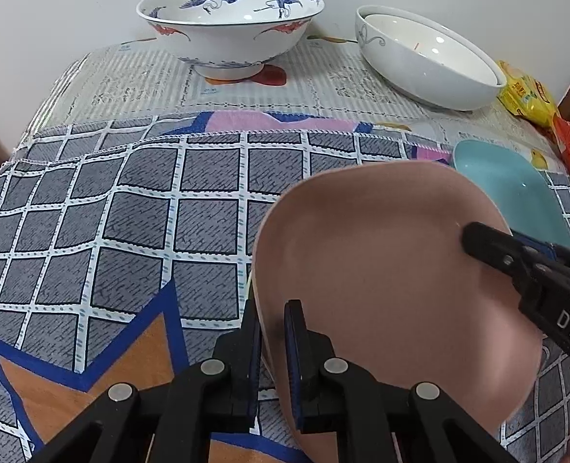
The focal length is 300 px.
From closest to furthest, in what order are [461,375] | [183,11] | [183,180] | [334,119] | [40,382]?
[40,382] < [461,375] < [183,180] < [334,119] < [183,11]

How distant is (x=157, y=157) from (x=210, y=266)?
0.282 ft

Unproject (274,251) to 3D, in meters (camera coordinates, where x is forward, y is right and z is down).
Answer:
(0.134, -0.005, 0.009)

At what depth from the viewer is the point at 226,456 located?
110 millimetres

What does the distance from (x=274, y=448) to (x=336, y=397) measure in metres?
0.076

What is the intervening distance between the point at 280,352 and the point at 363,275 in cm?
6.1

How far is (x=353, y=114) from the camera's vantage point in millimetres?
257

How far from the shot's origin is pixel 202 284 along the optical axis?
15.6 centimetres

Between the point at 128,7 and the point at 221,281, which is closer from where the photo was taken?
the point at 221,281

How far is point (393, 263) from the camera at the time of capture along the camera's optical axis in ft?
0.500

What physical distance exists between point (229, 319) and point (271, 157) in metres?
0.107

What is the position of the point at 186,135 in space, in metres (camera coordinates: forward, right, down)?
(0.196, -0.070, -0.068)

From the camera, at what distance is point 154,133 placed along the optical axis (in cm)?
19.9

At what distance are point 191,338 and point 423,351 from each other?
120 millimetres

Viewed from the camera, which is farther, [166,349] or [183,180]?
[183,180]

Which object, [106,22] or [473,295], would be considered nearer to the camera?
[473,295]

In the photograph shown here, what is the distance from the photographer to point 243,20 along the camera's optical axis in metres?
0.291

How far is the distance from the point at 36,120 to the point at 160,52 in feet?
0.542

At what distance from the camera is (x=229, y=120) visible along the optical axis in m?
0.212

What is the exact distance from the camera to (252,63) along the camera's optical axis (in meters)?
0.234

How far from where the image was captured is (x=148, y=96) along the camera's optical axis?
241 mm

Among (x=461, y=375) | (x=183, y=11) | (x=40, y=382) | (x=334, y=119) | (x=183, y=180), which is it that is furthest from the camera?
(x=183, y=11)

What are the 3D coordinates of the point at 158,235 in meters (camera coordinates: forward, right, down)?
(0.161, -0.073, 0.002)
